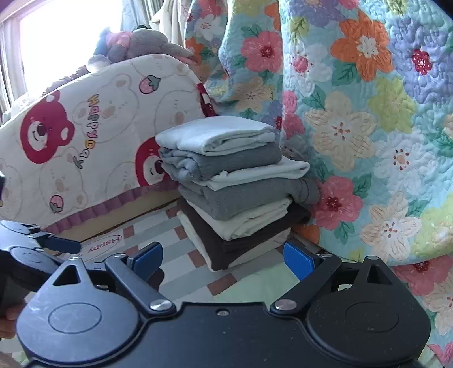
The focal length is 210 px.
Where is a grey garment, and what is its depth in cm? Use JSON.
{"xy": [227, 202], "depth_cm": 40.0}
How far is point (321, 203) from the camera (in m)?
0.502
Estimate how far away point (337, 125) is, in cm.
39.4
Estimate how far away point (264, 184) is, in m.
0.418
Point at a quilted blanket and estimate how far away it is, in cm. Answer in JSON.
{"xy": [351, 81], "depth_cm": 33.6}
